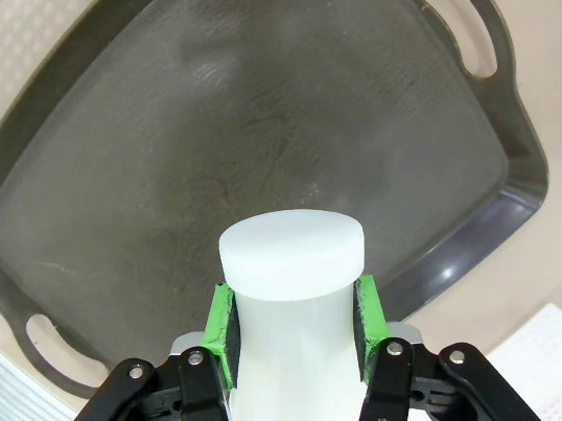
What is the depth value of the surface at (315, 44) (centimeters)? roughly 20.7 centimeters
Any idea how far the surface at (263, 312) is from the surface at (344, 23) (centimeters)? roughly 16.9 centimeters
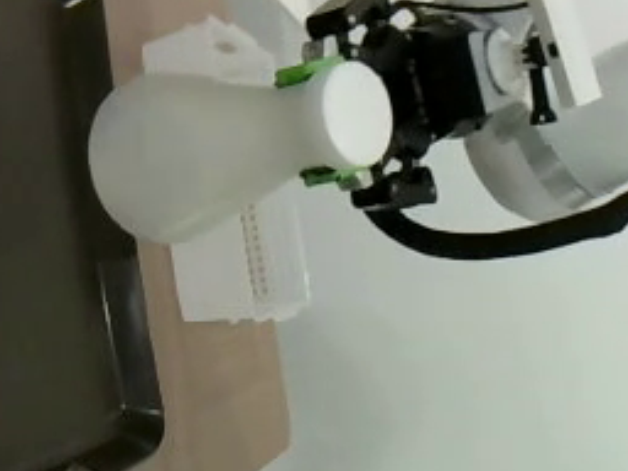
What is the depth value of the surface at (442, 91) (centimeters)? roughly 52.3 centimeters
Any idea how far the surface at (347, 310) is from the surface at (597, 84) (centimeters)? roughly 130.9 centimeters
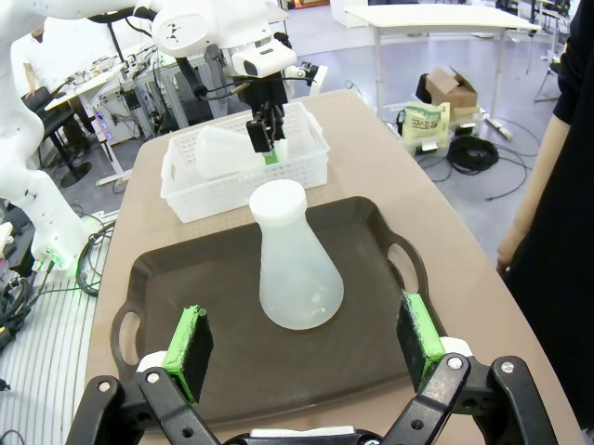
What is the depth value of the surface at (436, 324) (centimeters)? roughly 35.8 centimeters
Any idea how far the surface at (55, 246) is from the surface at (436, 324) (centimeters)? roughly 84.8 centimeters
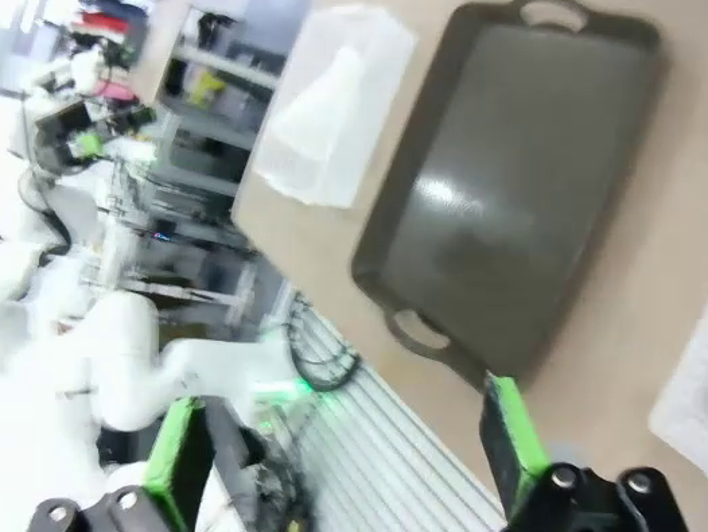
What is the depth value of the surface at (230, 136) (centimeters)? roughly 245.3 centimeters
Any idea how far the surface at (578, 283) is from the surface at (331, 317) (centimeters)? roughly 36.8 centimeters
